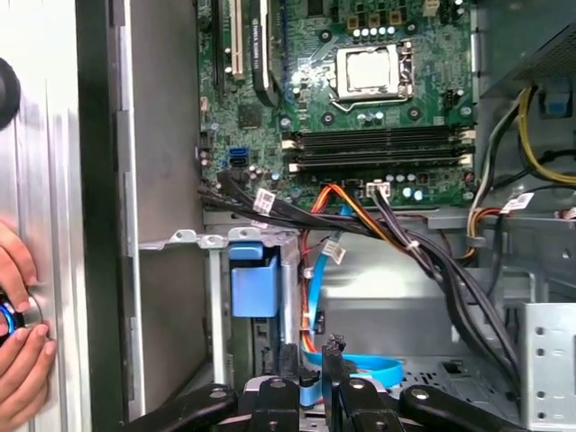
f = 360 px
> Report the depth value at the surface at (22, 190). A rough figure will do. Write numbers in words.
thirty-eight centimetres
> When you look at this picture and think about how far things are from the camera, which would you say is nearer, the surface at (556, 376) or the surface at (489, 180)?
the surface at (556, 376)
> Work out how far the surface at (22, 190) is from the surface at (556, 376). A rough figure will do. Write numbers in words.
forty-eight centimetres
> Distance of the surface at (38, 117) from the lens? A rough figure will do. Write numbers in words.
thirty-eight centimetres
